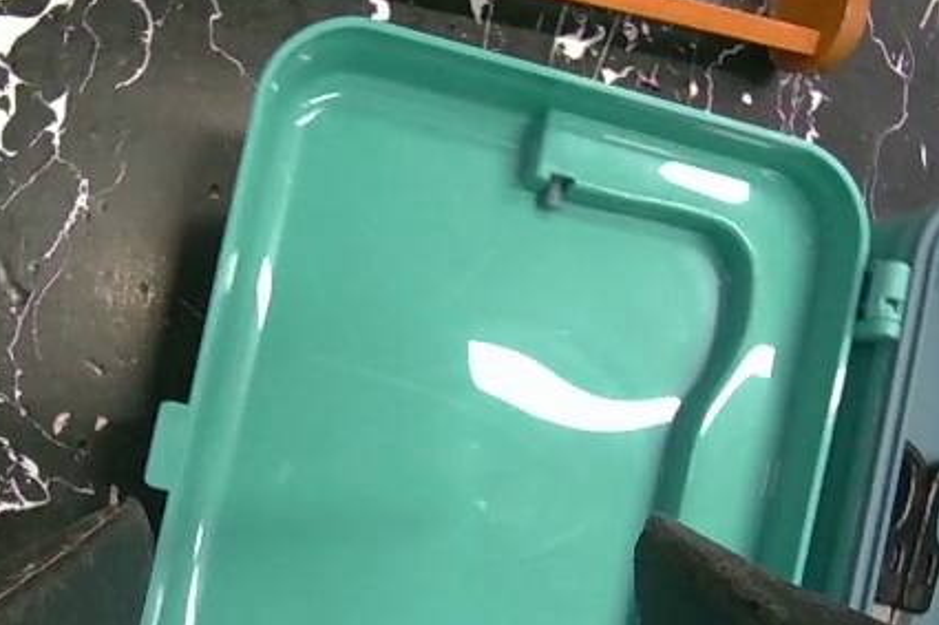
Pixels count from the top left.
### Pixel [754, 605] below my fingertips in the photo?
yes

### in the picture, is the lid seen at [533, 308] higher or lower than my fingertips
higher

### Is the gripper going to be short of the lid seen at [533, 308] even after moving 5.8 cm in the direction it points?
yes

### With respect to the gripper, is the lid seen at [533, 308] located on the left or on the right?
right

